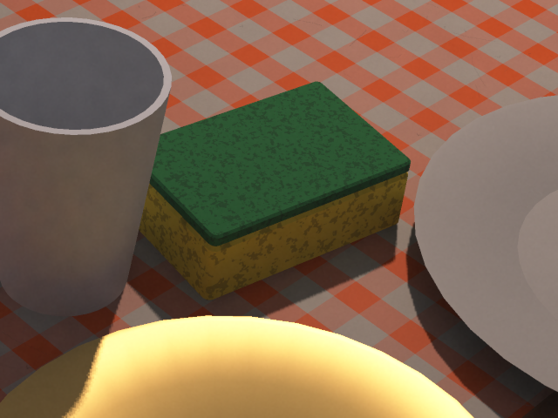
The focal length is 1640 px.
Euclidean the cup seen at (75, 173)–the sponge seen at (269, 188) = 10 cm
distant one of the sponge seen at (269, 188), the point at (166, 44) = the point at (166, 44)
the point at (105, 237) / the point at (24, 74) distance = 7 cm
